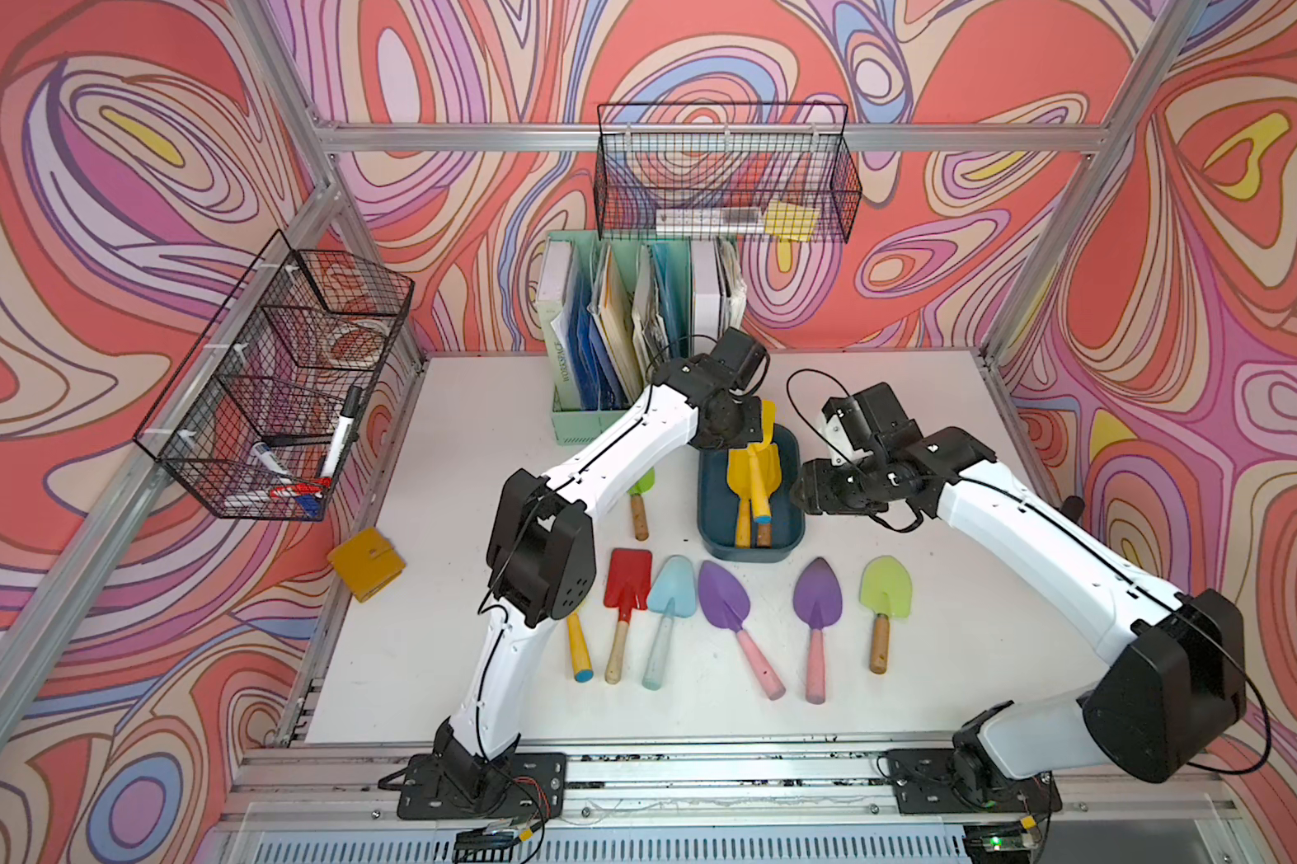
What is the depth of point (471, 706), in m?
0.63
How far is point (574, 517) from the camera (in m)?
0.54
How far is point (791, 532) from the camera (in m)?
0.97
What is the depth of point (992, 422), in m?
1.13
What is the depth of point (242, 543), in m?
0.79
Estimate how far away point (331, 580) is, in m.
0.98
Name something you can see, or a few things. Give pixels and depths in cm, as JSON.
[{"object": "red shovel wooden handle", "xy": [627, 575], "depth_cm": 92.0}, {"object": "yellow sticky note block", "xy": [369, 563], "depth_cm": 94.1}]
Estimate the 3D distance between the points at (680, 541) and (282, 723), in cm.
61.6
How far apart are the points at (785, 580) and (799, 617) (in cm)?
5.9
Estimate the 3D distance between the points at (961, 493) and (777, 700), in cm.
42.4
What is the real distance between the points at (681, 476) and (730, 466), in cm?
8.8
